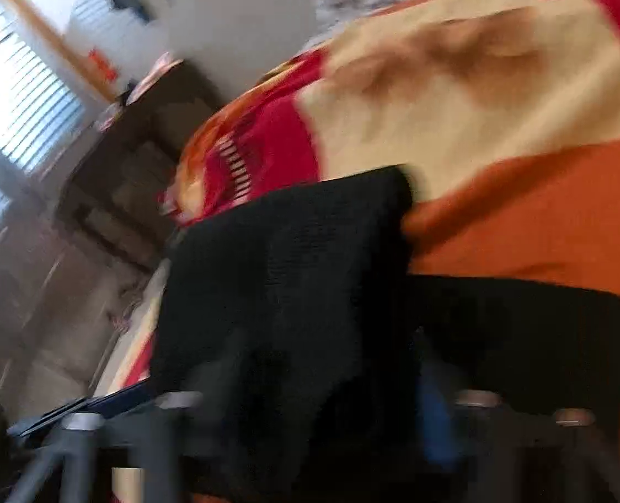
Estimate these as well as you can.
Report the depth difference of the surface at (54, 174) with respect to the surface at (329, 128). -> 141 centimeters
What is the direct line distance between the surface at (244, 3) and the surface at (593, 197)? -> 148 centimeters
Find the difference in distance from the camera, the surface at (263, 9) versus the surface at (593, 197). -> 100 centimeters
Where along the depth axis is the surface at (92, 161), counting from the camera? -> 121 centimeters
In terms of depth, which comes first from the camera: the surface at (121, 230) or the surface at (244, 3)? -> the surface at (244, 3)
